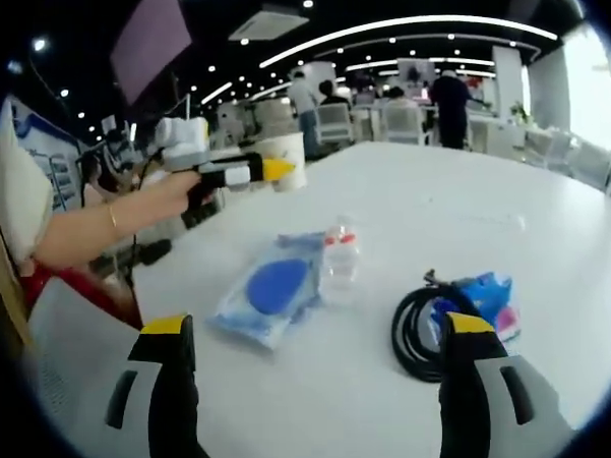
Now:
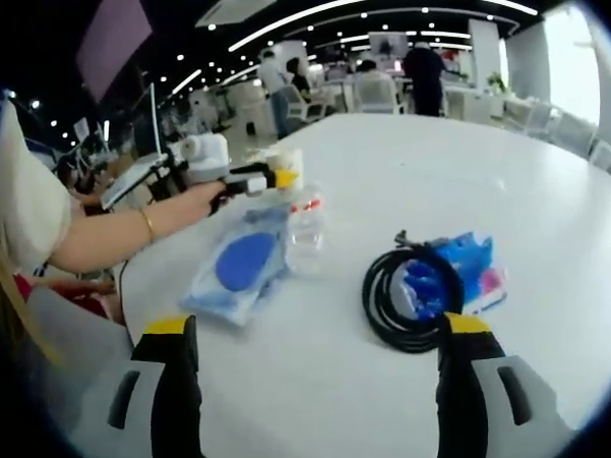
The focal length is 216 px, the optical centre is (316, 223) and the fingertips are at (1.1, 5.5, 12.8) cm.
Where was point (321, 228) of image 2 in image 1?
[356, 263]
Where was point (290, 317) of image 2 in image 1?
[320, 344]
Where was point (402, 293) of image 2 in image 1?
[428, 328]
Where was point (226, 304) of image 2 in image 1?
[257, 327]
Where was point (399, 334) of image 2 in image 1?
[421, 365]
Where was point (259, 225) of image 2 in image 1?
[291, 251]
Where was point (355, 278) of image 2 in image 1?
[385, 312]
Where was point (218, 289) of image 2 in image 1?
[248, 311]
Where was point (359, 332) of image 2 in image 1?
[386, 363]
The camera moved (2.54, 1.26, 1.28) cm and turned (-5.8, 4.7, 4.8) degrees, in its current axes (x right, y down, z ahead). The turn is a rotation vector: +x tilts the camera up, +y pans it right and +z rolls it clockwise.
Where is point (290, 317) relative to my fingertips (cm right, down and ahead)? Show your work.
Match in image 1: (320, 344)
Lens distortion: too large to triangulate
Depth by eye ~ 21.8 cm
Right of the camera ~ -2.8 cm
Down from the camera ~ 10.1 cm
Offset = (right, down, depth) - fingertips = (-2.8, 10.1, 21.8) - (1.1, 5.5, 12.8) = (-3.9, 4.6, 9.0) cm
Between the fingers? no
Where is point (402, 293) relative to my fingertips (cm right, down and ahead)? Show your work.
Match in image 1: (428, 328)
Lens distortion: too large to triangulate
Depth by eye ~ 18.3 cm
Right of the camera ~ 8.0 cm
Down from the camera ~ 6.5 cm
Offset = (right, down, depth) - fingertips = (8.0, 6.5, 18.3) - (1.1, 5.5, 12.8) = (6.9, 1.0, 5.5) cm
Between the fingers? no
